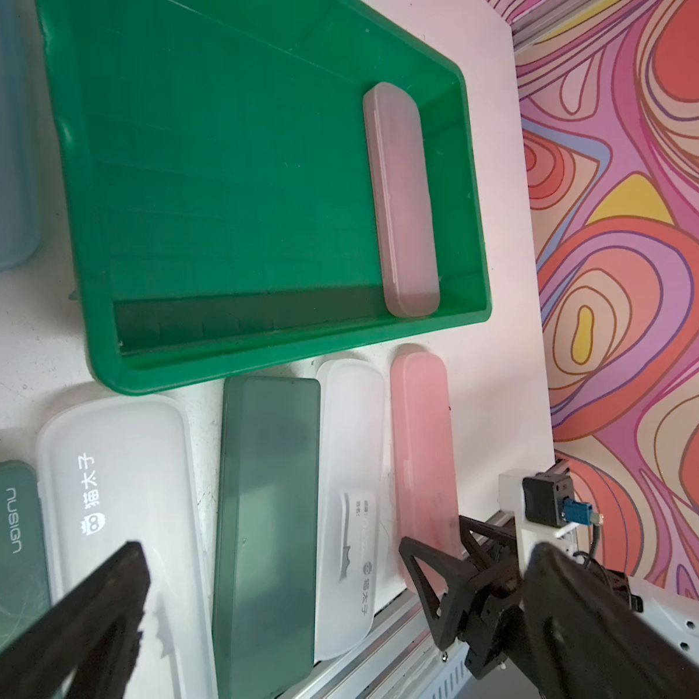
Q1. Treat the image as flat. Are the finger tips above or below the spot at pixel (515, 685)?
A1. above

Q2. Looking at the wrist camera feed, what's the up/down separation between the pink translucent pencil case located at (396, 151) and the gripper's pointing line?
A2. 72 mm up

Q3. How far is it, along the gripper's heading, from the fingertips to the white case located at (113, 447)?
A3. 99 mm

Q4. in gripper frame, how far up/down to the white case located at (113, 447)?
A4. 51 mm down

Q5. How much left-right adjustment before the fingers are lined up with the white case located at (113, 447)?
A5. 117 mm left

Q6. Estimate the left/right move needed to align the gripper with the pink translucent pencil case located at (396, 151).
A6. 63 mm right

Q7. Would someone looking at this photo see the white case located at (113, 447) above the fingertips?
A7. yes

